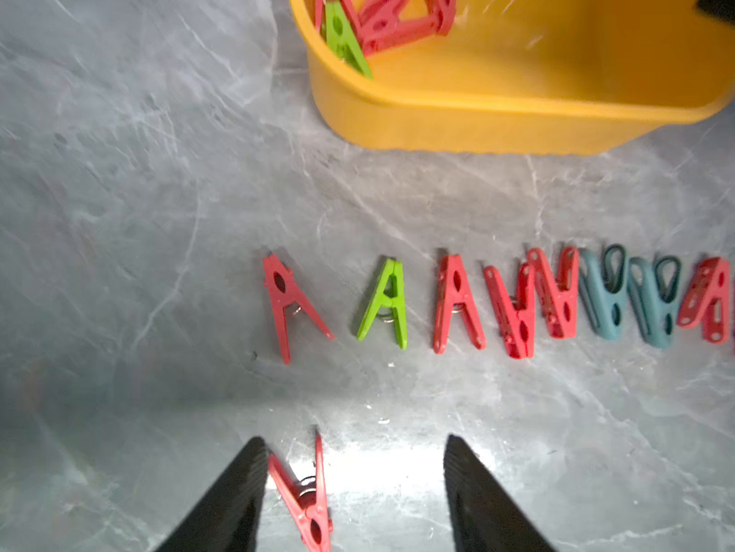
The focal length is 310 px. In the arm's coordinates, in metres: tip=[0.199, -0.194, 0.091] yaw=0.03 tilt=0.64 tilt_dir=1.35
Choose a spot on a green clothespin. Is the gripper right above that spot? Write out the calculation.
Green clothespin: at (392, 271)
Spot straight below the gripper: (335, 395)
Error right in the picture ~ 0.032 m
Error up in the picture ~ 0.066 m
Picture right, in the arm's axes = (cos(yaw), sin(yaw)) = (cos(0.03), sin(0.03)) = (1.000, 0.030)
Picture up, in the arm's axes = (-sin(yaw), cos(yaw)) = (-0.030, 1.000)
Move = error right * picture right + error up * picture up = 0.032 * (1.000, 0.030) + 0.066 * (-0.030, 1.000) = (0.030, 0.067) m
Goal = tip + move = (0.199, -0.194) + (0.030, 0.067) = (0.229, -0.127) m
Distance to move = sqrt(0.030**2 + 0.067**2) = 0.073 m
Lined up (within 0.02 m)? 0.073 >= 0.02, so no
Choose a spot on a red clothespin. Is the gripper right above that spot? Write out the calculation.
Red clothespin: at (285, 294)
Spot straight below the gripper: (335, 395)
Error right in the picture ~ -0.029 m
Error up in the picture ~ 0.053 m
Picture right, in the arm's axes = (cos(yaw), sin(yaw)) = (cos(0.03), sin(0.03)) = (1.000, 0.030)
Picture up, in the arm's axes = (-sin(yaw), cos(yaw)) = (-0.030, 1.000)
Move = error right * picture right + error up * picture up = -0.029 * (1.000, 0.030) + 0.053 * (-0.030, 1.000) = (-0.031, 0.052) m
Goal = tip + move = (0.199, -0.194) + (-0.031, 0.052) = (0.168, -0.142) m
Distance to move = sqrt((-0.031)**2 + 0.052**2) = 0.061 m
Lined up (within 0.02 m)? 0.061 >= 0.02, so no
